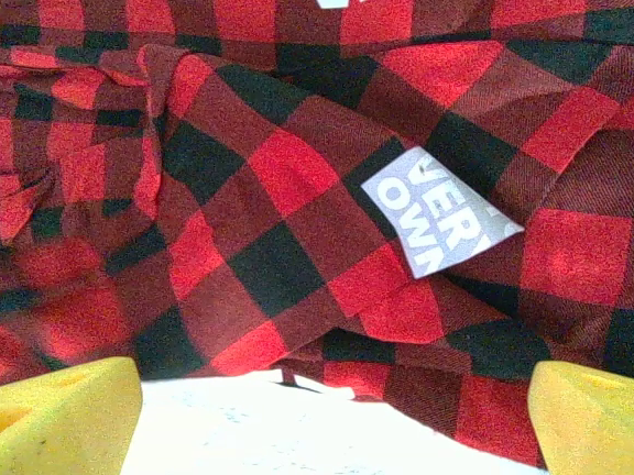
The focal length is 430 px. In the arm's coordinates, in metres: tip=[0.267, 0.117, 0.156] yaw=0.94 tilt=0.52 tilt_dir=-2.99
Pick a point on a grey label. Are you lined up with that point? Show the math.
Grey label: at (443, 212)
Where the gripper would land: (431, 274)
Error right in the picture ≈ 0.005 m
Error up in the picture ≈ 0.029 m
Picture right, in the arm's axes = (cos(yaw), sin(yaw)) = (cos(0.94), sin(0.94)) = (0.590, 0.808)
Picture up, in the arm's axes = (-sin(yaw), cos(yaw)) = (-0.808, 0.590)
Move = error right · picture right + error up · picture up = 0.005 · (0.590, 0.808) + 0.029 · (-0.808, 0.590) = (-0.020, 0.021) m
Target = tip + move = (0.267, 0.117) + (-0.020, 0.021) = (0.247, 0.138) m
Length of the move = √((-0.020)² + 0.021²) = 0.029 m
Lined up (within 0.02 m)? 0.029 ≥ 0.02, so no
